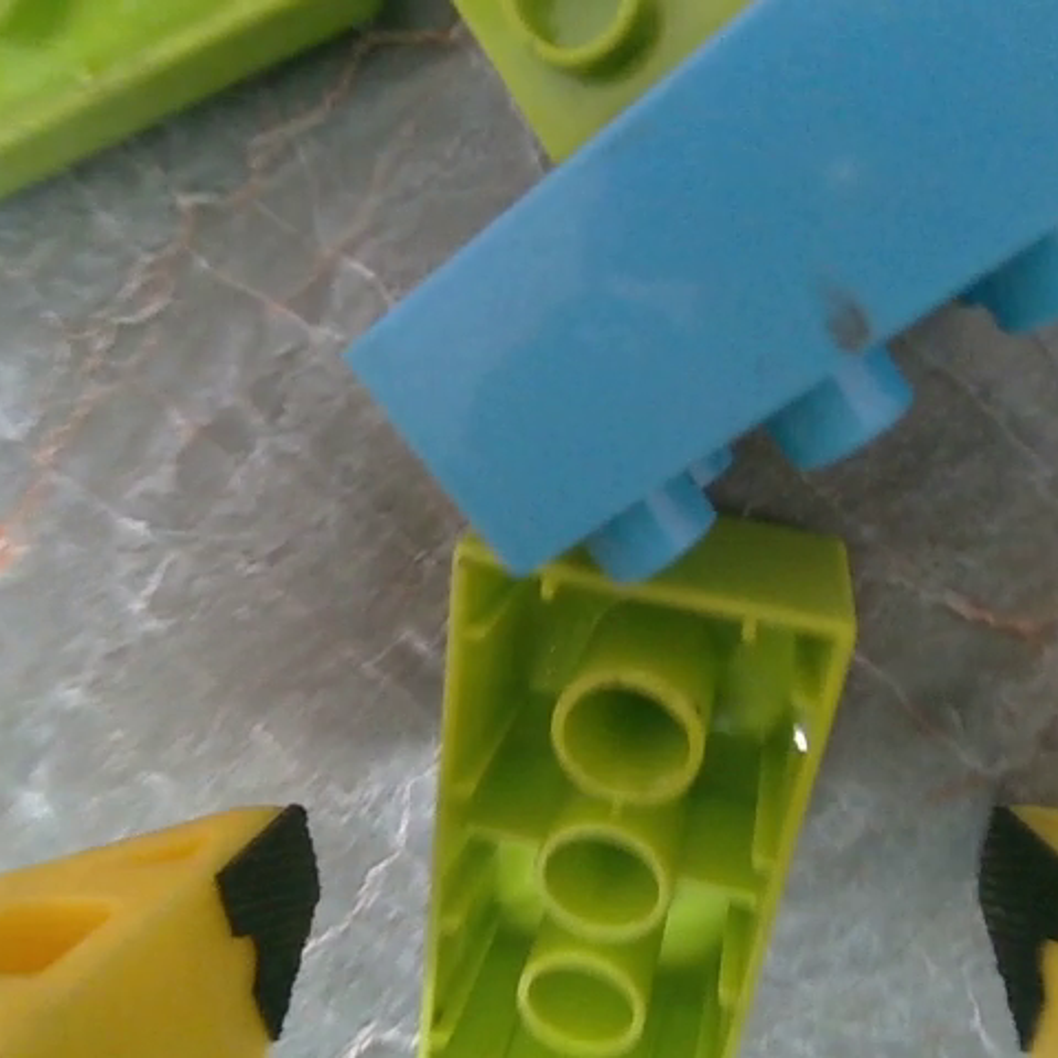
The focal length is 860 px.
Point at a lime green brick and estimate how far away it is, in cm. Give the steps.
Pixel: (638, 728)
Edge pixels: (441, 779), (806, 803)
Apparent span = sqrt((806 - 441)**2 + (803 - 779)**2) = 366 px
Physical span ~ 3.3 cm
Distance from the camera = focal length * physical span / apparent span = 860 * 3.3 / 366 = 7.8 cm
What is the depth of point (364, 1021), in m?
0.123
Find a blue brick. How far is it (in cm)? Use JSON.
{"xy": [851, 166], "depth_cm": 4.7}
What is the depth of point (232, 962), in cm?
7.8
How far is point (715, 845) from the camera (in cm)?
8.4
